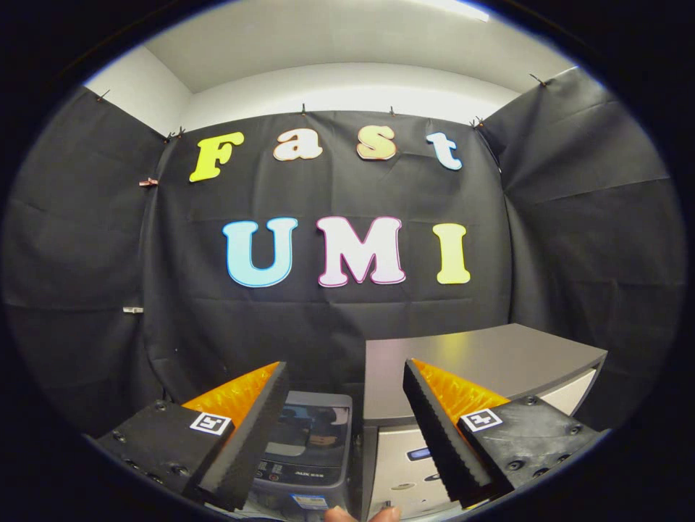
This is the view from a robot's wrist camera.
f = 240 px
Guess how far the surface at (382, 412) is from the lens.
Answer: 23.1 centimeters
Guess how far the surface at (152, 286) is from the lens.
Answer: 75.3 centimeters
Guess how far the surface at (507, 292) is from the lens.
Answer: 82.2 centimeters
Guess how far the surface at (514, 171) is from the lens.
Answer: 85.4 centimeters
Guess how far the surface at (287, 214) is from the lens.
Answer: 85.2 centimeters
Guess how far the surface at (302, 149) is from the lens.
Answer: 91.0 centimeters
